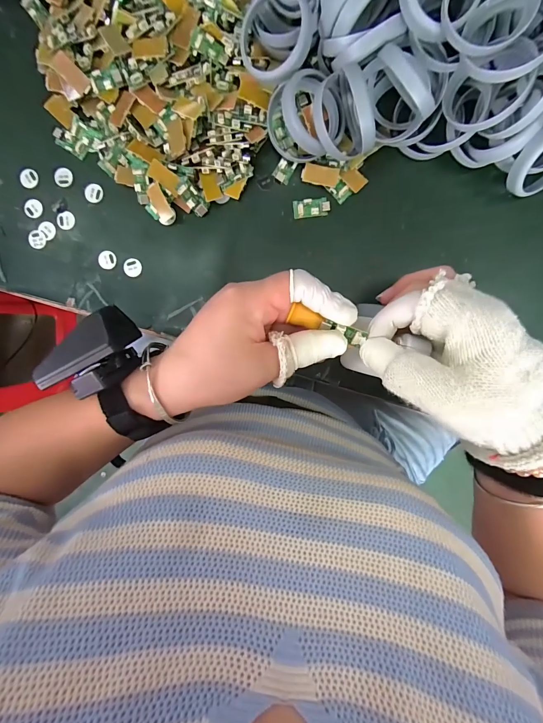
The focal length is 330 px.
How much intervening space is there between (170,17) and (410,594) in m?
0.460

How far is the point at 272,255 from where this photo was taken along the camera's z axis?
0.313 m

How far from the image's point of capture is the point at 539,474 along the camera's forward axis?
0.200 meters

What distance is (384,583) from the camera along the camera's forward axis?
0.176 m

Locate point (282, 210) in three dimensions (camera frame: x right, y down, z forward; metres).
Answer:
(0.010, -0.138, 0.300)

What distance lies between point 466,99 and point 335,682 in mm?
409

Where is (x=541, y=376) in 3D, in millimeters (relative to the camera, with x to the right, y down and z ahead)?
(152, 9, 185)

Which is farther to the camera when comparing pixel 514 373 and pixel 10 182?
pixel 10 182

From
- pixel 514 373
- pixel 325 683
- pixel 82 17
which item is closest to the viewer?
pixel 325 683

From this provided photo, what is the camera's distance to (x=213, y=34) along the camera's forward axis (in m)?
0.284

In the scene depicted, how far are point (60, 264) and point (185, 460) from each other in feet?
0.805

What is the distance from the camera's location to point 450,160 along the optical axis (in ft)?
0.954

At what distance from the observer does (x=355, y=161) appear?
0.294 meters

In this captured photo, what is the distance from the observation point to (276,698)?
140mm

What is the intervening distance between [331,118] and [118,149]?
0.193 meters

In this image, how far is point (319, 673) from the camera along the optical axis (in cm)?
14.8

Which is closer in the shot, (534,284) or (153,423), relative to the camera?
(153,423)

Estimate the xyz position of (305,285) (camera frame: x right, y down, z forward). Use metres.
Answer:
(0.021, -0.046, 0.202)

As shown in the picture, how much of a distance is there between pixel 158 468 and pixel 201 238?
0.695 feet

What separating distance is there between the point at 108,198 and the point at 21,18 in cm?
18.3

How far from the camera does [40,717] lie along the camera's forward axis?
0.123m

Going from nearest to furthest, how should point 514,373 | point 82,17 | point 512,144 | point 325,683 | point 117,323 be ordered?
point 325,683 → point 514,373 → point 117,323 → point 512,144 → point 82,17

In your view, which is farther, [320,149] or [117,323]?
[320,149]
